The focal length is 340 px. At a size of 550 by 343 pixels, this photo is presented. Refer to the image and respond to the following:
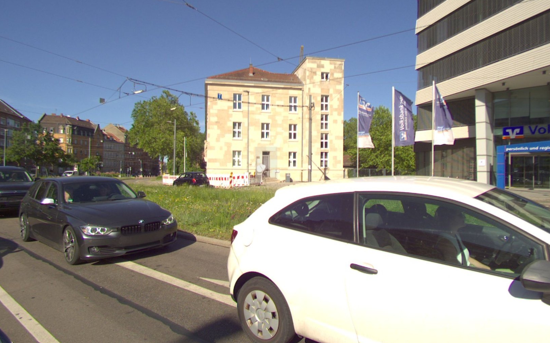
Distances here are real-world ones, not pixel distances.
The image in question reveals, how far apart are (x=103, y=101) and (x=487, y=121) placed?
2986cm

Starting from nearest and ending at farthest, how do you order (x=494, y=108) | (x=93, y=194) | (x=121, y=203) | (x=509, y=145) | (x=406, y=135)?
(x=121, y=203)
(x=93, y=194)
(x=406, y=135)
(x=509, y=145)
(x=494, y=108)

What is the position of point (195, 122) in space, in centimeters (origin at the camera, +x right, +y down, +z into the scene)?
(-1630, -979, 6890)

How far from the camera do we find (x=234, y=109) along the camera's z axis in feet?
152

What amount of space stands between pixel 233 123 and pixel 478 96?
25867 millimetres

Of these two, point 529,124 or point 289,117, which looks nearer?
point 529,124

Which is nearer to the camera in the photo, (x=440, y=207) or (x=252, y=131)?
(x=440, y=207)

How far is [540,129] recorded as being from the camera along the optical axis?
2791cm

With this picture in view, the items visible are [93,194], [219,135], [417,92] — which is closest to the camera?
[93,194]

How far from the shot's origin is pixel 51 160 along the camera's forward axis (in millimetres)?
73459

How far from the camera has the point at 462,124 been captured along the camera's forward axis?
32.2 metres

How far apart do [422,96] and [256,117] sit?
62.5ft

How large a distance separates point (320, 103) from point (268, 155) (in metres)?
9.15

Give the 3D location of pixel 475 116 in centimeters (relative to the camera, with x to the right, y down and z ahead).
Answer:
(1697, -456, 2918)

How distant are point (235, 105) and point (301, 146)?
9829 millimetres

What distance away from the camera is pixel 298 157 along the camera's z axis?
43.7m

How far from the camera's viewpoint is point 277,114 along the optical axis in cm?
4311

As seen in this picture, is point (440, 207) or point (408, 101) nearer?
point (440, 207)

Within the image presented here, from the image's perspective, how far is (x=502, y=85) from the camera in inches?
1099

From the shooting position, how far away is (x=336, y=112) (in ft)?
141

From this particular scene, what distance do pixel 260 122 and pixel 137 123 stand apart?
3231 cm

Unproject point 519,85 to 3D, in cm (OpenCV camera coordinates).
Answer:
(1961, -677, 2781)

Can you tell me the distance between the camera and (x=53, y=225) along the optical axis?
5.75 m
